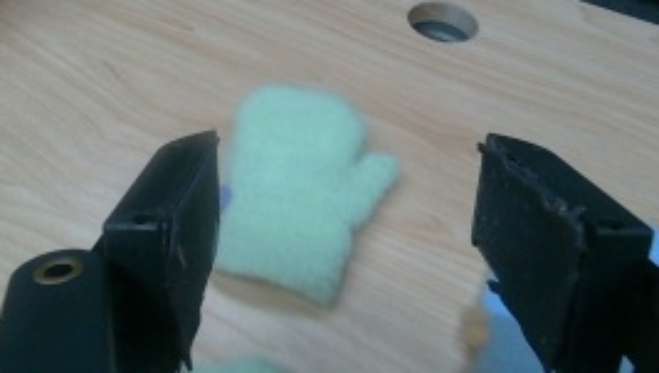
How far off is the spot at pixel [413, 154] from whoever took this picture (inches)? ~11.7 inches
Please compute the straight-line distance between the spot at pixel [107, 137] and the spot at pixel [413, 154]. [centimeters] ~16.8 centimeters
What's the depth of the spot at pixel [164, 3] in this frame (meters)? ~0.366 meters
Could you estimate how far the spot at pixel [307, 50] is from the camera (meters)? ~0.346 meters
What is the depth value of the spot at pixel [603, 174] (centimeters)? ~30.1 centimeters
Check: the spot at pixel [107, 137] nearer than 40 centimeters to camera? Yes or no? Yes
